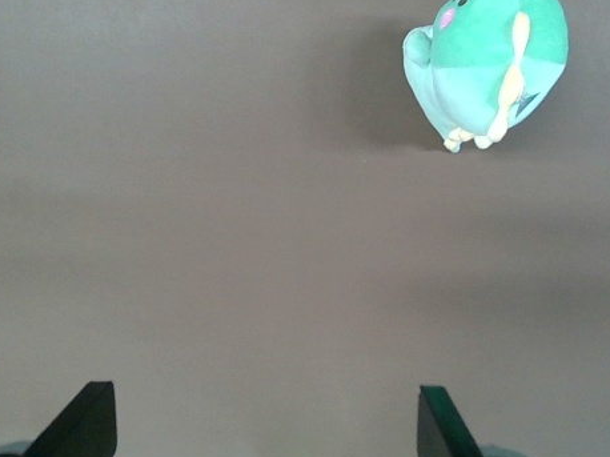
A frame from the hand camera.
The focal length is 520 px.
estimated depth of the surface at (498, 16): 14.7 inches
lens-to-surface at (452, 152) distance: 22.5 inches
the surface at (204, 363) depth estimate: 26.1 inches
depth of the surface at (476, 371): 25.2 inches
